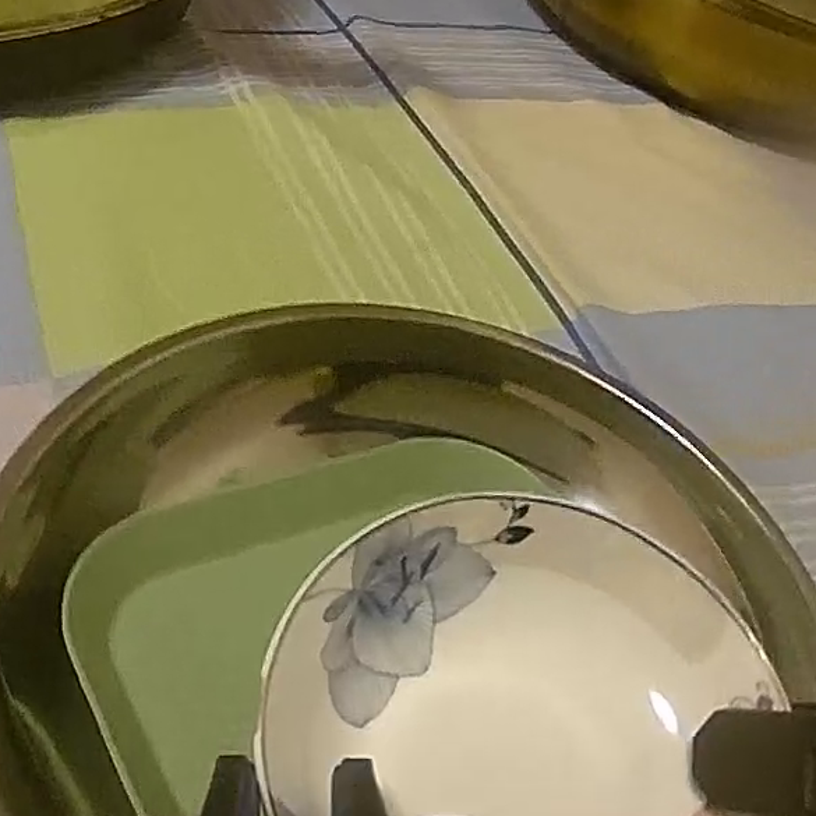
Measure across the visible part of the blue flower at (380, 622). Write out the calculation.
True size ~ 3.8 cm
Endpoints: (329, 693), (450, 526)
Size in pixels = sqrt((450 - 329)**2 + (693 - 526)**2) = 206 px
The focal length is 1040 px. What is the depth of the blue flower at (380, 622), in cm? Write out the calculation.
Distance from the camera = focal length * true size / size in pixels = 1040 * 3.8 / 206 = 19.2 cm
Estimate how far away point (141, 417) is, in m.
0.253
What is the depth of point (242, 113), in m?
0.398
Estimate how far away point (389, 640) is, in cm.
18.8
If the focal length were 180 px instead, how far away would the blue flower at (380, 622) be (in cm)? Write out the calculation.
Distance from the camera = focal length * true size / size in pixels = 180 * 3.8 / 206 = 3.3 cm
